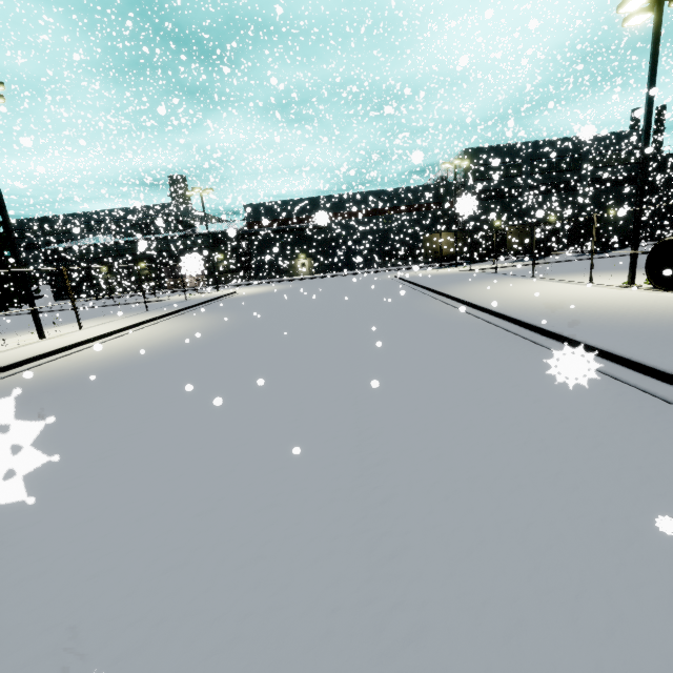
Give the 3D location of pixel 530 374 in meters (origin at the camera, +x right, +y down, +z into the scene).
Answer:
(3.60, 0.71, 6.25)

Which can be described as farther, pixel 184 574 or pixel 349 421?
pixel 349 421

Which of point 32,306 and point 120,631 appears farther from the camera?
point 32,306

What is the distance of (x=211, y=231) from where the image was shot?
49.2 m

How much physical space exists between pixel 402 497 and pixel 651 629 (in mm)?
1876

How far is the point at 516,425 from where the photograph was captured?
15.0 ft

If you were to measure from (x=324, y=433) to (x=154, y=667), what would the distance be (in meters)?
2.97

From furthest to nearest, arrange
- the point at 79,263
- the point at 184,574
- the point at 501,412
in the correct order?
the point at 79,263, the point at 501,412, the point at 184,574

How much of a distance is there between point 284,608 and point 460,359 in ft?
20.1

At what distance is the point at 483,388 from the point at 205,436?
466 centimetres

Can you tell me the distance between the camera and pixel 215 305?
2394cm

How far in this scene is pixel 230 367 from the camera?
8609 mm

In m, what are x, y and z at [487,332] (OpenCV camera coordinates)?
(4.25, -0.10, 9.47)

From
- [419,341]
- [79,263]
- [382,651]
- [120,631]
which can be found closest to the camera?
[382,651]

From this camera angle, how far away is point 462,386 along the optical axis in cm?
605

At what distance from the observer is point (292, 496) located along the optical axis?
3613 mm

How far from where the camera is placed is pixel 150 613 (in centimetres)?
253

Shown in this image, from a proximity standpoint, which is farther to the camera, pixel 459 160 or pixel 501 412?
pixel 459 160

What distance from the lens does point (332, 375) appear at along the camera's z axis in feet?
23.7

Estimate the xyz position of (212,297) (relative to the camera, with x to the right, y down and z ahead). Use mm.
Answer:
(-10327, -3296, 28125)

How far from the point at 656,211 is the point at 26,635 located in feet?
237

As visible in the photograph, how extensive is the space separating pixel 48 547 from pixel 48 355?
11.2m

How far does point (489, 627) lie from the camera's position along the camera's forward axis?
7.27 feet
